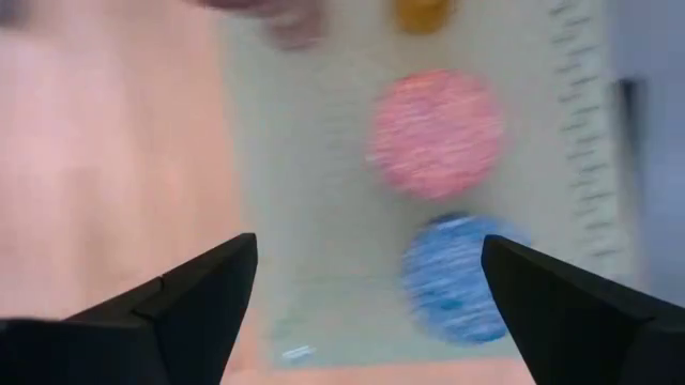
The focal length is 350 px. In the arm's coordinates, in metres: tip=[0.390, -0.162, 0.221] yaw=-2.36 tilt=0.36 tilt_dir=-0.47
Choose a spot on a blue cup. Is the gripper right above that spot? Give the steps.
Blue cup: at (455, 279)
Where the gripper would land: (379, 205)
Gap right in the image ≈ 0.044 m
Gap up in the image ≈ -0.034 m
Image right, in the arm's axes = (cos(yaw), sin(yaw)) = (cos(-2.36), sin(-2.36)) = (-0.710, -0.704)
Image up, in the arm's axes = (-sin(yaw), cos(yaw)) = (0.704, -0.710)
Move = gap right × image right + gap up × image up = 0.044 × (-0.710, -0.704) + (-0.034) × (0.704, -0.710) = (-0.055, -0.007) m
New position = tip + move = (0.390, -0.162) + (-0.055, -0.007) = (0.335, -0.169) m
Length of the move = √((-0.055)² + (-0.007)²) = 0.055 m
Lined up (within 0.02 m)? 0.055 ≥ 0.02, so no
